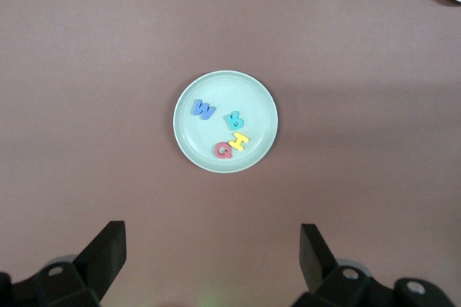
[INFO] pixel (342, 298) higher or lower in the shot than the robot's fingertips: Lower.
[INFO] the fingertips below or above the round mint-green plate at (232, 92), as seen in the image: Below.
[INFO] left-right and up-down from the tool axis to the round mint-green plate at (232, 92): Right: 1.0cm and up: 9.2cm.
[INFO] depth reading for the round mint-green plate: 57.0cm.
